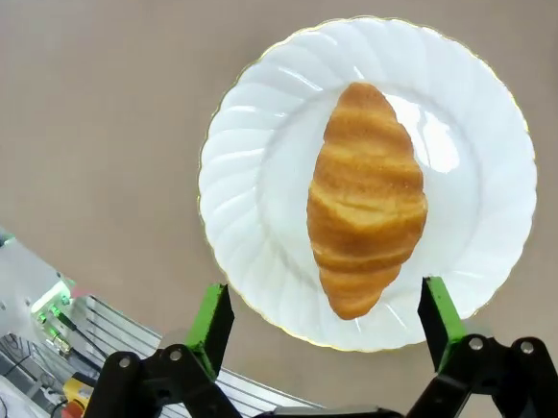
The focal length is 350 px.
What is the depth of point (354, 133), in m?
0.183
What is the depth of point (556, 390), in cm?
6.4
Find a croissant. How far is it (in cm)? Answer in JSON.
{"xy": [367, 197], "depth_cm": 17.7}
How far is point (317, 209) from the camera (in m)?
0.189
